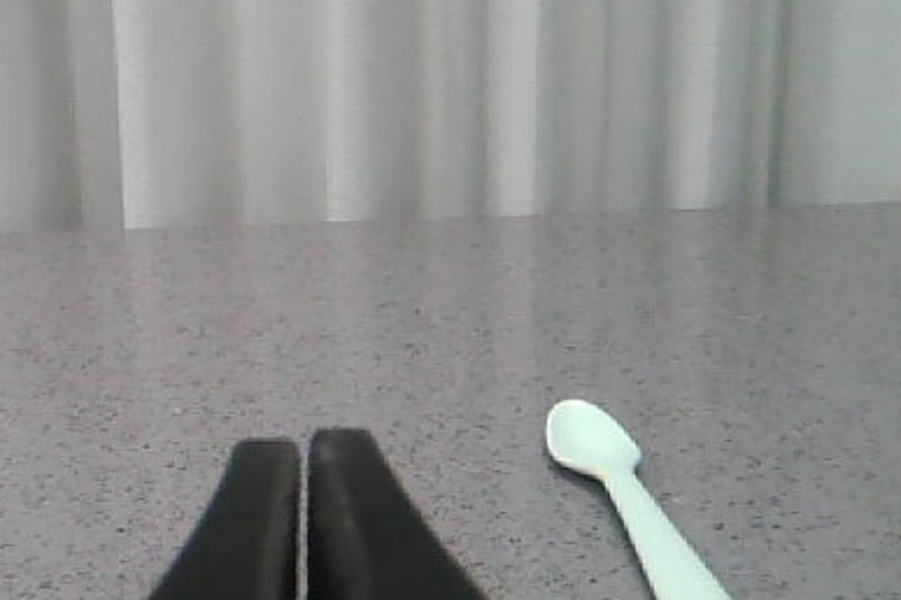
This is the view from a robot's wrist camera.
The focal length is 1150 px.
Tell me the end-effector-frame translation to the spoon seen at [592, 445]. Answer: Right: 11.4 cm, down: 16.3 cm, forward: 26.4 cm
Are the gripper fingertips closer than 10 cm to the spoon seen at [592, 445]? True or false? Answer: False
